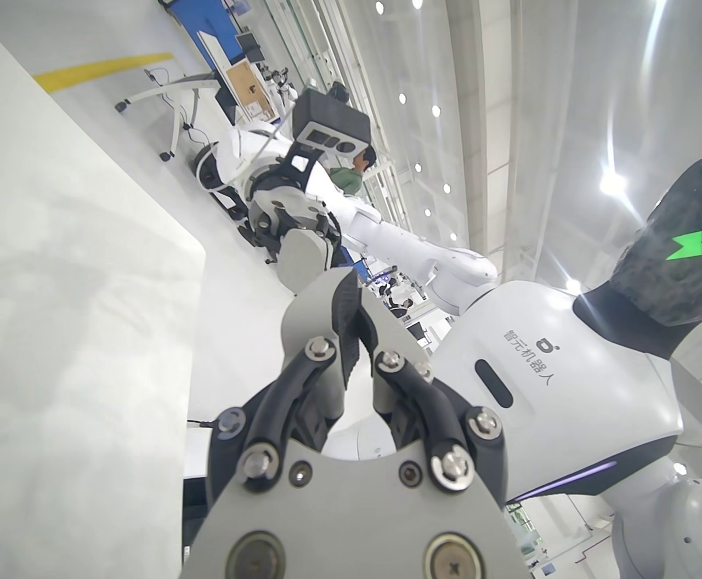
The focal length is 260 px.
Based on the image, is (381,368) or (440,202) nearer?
(381,368)

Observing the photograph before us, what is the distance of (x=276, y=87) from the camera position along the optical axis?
6.934 ft

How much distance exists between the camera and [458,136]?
4.761 metres

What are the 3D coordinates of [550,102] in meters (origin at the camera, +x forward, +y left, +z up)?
(3.143, -2.473, 2.404)

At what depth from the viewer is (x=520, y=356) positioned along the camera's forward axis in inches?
13.24

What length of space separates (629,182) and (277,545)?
4.249 meters

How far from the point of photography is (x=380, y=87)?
16.366ft

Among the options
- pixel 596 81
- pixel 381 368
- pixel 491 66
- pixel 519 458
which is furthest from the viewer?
pixel 491 66

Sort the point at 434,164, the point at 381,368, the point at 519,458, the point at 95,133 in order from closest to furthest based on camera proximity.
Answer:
the point at 381,368, the point at 519,458, the point at 95,133, the point at 434,164

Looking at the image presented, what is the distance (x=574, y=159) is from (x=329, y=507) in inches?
179.88

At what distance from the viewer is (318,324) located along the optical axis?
10.1 cm

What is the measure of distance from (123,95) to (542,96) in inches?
177.19

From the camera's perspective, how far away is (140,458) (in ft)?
0.901

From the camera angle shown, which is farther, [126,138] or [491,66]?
[491,66]

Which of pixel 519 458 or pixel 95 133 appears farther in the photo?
pixel 95 133

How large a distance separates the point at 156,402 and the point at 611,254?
4807 mm

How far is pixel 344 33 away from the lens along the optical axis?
438.9cm

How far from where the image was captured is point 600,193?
10.135ft

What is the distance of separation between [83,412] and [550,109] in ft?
15.515

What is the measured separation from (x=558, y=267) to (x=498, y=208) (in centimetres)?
150.3

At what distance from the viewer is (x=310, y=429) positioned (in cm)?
8.2

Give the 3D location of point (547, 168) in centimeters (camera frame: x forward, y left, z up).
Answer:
(366.7, -275.4, 177.3)

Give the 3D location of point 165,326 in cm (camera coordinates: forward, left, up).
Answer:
(40.4, 30.3, -5.8)
